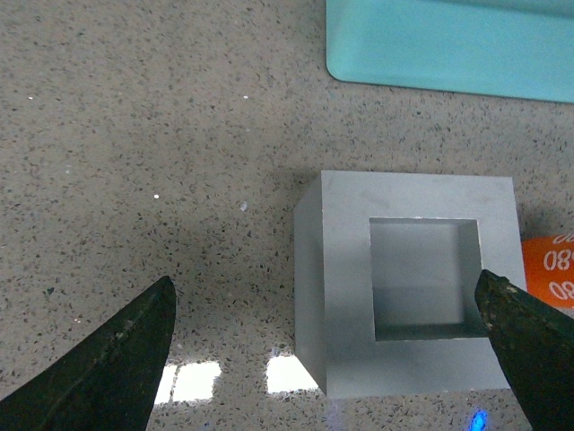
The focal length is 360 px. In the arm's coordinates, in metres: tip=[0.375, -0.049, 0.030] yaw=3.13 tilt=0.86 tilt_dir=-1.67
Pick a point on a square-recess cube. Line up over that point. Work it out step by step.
Square-recess cube: at (393, 247)
Where the gripper would land: (278, 315)
Offset right in the picture ≈ 0.044 m
Offset up in the picture ≈ 0.026 m
Picture right, in the arm's axes = (cos(yaw), sin(yaw)) = (cos(3.13), sin(3.13)) = (-1.000, 0.012)
Picture up, in the arm's axes = (-sin(yaw), cos(yaw)) = (-0.012, -1.000)
Move = offset right * picture right + offset up * picture up = 0.044 * (-1.000, 0.012) + 0.026 * (-0.012, -1.000) = (-0.044, -0.025) m
Target = tip + move = (0.375, -0.049) + (-0.044, -0.025) = (0.331, -0.074) m
Length of the move = sqrt((-0.044)^2 + (-0.025)^2) = 0.051 m
Lined up before moving (within 0.02 m)? 0.051 >= 0.02, so no
